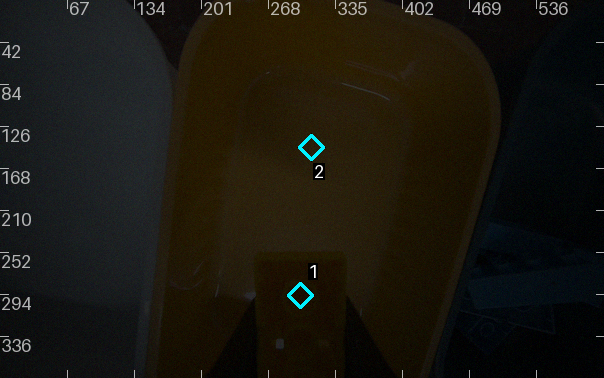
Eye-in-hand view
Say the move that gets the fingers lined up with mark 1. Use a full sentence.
The lateral and vertical move bringing the gripper in line with mark 1 is 0.0 cm right and 2.5 cm up.

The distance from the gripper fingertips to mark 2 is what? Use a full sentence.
The gap from the gripper tips to mark 2 is around 10.9 cm.

